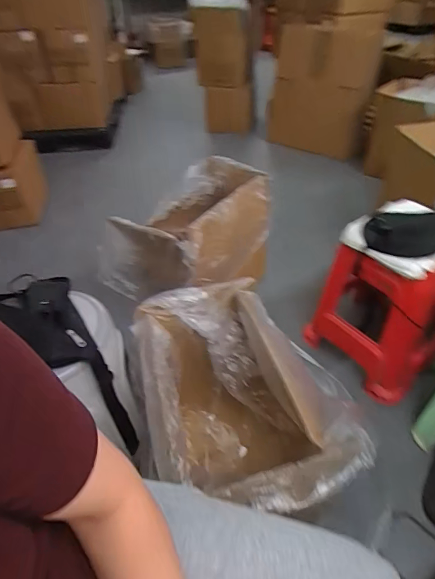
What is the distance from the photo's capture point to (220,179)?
4.733 ft

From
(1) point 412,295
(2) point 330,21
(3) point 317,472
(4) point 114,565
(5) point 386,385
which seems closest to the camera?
(4) point 114,565

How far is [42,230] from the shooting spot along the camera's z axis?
1.941 metres

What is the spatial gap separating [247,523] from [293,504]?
0.182m

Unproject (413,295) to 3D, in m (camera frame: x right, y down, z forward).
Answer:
(0.488, 0.016, 0.972)

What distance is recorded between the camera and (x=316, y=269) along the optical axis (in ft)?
6.624

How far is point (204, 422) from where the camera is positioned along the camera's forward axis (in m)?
1.127

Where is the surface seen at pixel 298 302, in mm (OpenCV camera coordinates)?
(338, 53, 1623)

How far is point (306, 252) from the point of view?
81.79 inches

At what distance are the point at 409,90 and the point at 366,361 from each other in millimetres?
1630

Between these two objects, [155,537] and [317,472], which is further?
[317,472]

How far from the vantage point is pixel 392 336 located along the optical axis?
1.057 metres

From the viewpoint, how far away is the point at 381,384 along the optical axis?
114.6 cm

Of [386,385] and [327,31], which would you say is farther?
[327,31]

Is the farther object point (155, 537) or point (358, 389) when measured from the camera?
point (358, 389)

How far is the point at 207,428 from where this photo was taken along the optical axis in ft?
3.683

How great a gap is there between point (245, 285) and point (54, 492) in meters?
0.745

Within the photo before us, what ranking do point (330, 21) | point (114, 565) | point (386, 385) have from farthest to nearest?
point (330, 21)
point (386, 385)
point (114, 565)

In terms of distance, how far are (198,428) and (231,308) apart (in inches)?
15.83

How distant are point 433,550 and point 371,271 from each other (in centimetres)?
68.5

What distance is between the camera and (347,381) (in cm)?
126.9

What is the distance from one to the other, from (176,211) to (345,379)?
0.801m

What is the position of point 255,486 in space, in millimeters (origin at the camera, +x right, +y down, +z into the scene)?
(59, 300, 593)
